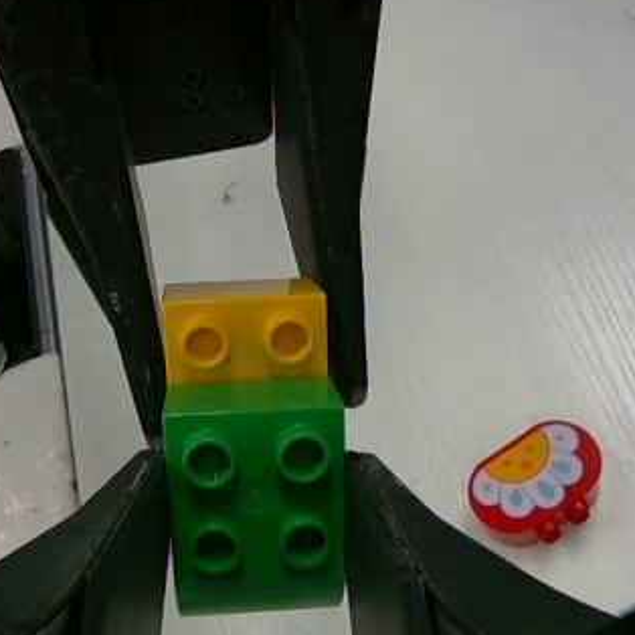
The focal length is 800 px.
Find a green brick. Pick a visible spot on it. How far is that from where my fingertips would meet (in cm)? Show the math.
Where the fingertips would meet: pixel (256, 468), depth ≈ 14.9 cm
Green brick: pixel (251, 449), depth ≈ 13.8 cm
Forward = object depth - fingertip depth = 13.8 - 14.9 = -1.1 cm
Right of the fingertips ≈ -0.1 cm
Down from the fingertips ≈ -0.5 cm
Straight-line distance = √(forward² + right² + down²) = √((-1.1)² + (-0.1)² + (-0.5)²) = 1.2 cm
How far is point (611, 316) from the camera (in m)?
0.409
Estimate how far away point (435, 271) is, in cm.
45.6
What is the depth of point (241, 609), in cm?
14.6
